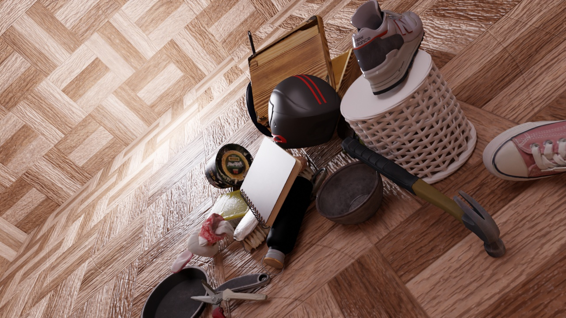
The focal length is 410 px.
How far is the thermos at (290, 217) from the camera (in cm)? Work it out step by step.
Edge pixels: (307, 178), (271, 267)
Real size across the line of sight ≈ 21.2 cm
Size in pixels = sqrt((307 - 271)^2 + (267 - 178)^2) = 96 px
Depth = focal length * real size / size in pixels = 410 * 21.2 / 96 = 90.5 cm
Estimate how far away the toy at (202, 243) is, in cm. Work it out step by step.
Edge pixels: (174, 272), (227, 220)
Real size across the line of sight ≈ 18.6 cm
Size in pixels = sqrt((227 - 174)^2 + (272 - 220)^2) = 74 px
Depth = focal length * real size / size in pixels = 410 * 18.6 / 74 = 103.1 cm
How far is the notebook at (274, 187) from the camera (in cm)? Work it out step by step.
Edge pixels: (290, 154), (257, 220)
Real size across the line of sight ≈ 17.5 cm
Size in pixels = sqrt((290 - 257)^2 + (220 - 154)^2) = 74 px
Depth = focal length * real size / size in pixels = 410 * 17.5 / 74 = 97.0 cm
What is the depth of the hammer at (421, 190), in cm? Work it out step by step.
Edge pixels: (347, 137), (505, 249)
Real size across the line of sight ≈ 31.9 cm
Size in pixels = sqrt((505 - 347)^2 + (249 - 137)^2) = 194 px
Depth = focal length * real size / size in pixels = 410 * 31.9 / 194 = 67.4 cm
